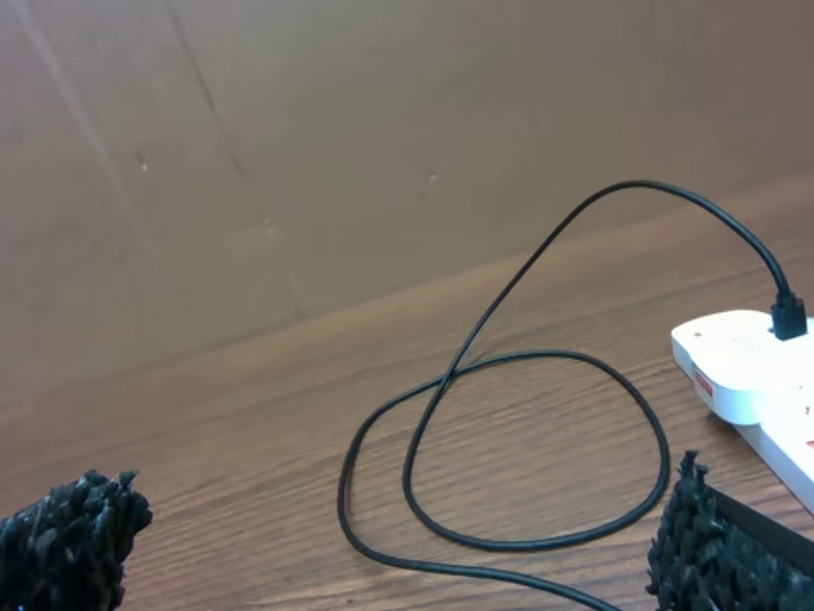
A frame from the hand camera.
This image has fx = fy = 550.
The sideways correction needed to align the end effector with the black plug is 188 millimetres right.
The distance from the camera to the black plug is 267 millimetres.
